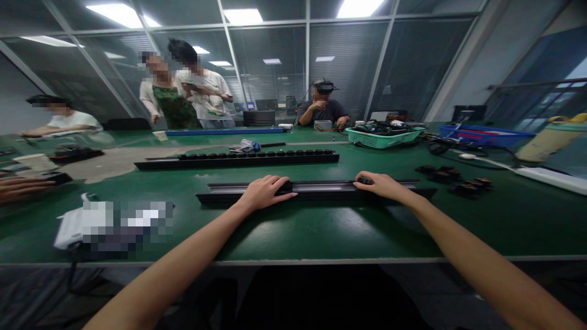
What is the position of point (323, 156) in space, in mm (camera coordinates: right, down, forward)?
(128, -82, 651)

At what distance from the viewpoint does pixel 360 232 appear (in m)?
0.300

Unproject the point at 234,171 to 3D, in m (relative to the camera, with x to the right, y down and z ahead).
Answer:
(-0.252, 0.010, 0.588)

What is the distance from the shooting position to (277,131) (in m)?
1.266

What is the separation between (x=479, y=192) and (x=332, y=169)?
1.335 ft

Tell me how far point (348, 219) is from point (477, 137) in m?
1.066

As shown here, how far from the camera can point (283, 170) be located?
0.607 metres

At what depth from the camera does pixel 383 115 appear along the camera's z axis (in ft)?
4.032

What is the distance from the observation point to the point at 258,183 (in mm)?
354

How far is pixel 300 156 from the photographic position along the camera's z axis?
0.644 metres

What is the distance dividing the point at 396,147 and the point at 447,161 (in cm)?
26.8

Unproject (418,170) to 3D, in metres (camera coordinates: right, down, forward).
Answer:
(0.462, 0.001, 0.536)

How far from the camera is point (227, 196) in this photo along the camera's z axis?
17.59 inches

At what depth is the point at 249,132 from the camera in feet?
4.232

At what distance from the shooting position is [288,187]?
1.240ft

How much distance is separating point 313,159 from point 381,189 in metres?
0.374
